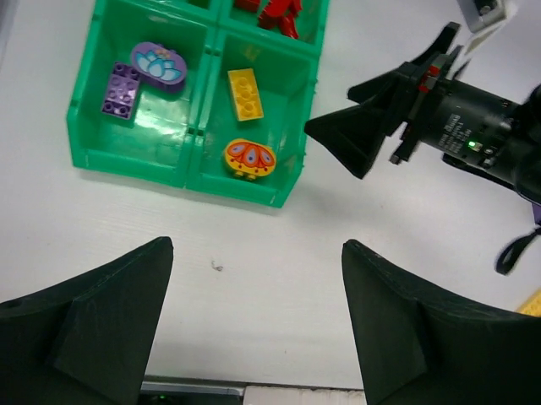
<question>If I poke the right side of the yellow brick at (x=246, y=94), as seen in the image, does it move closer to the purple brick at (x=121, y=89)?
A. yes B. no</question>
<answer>A</answer>
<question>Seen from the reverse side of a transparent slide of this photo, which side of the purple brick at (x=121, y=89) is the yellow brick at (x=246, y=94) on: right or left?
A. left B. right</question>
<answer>A</answer>
